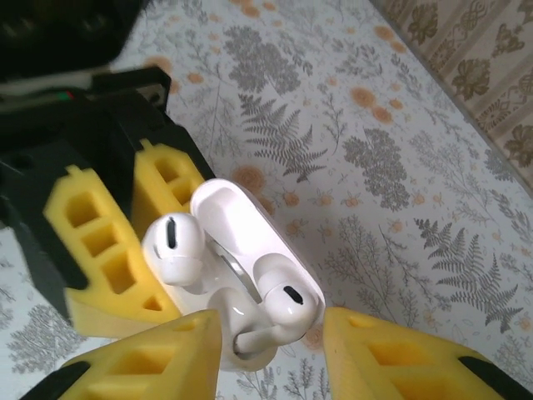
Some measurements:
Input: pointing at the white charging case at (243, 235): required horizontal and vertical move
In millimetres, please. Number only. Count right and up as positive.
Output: -9, 15
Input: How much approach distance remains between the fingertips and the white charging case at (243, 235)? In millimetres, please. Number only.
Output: 25
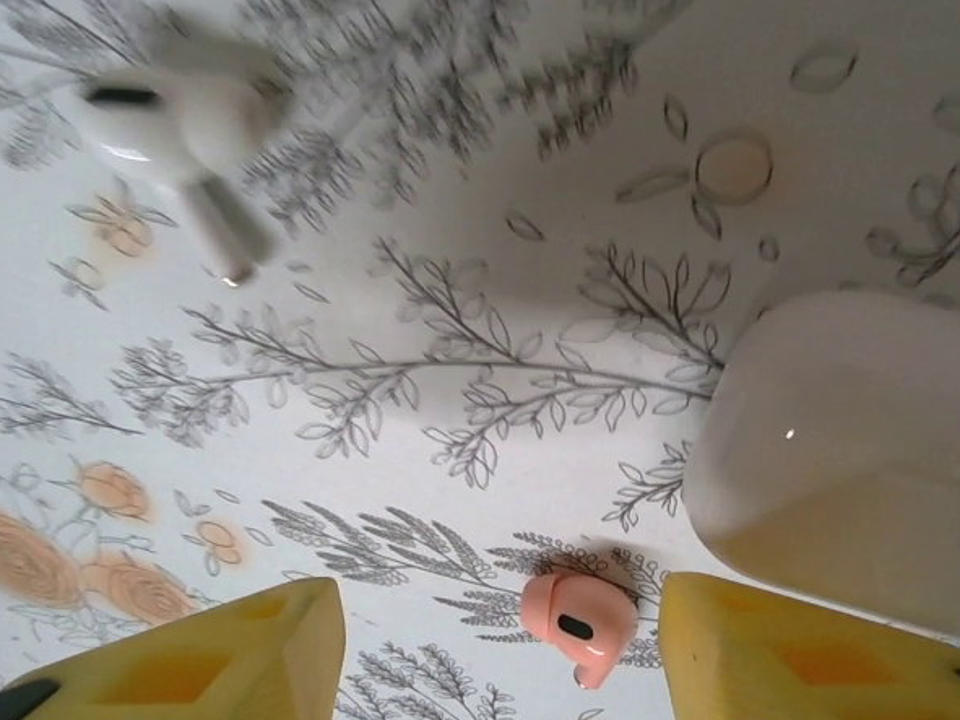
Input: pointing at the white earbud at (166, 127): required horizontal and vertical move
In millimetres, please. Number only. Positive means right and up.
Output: -43, 65
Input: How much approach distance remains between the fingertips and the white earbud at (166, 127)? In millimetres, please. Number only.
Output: 17
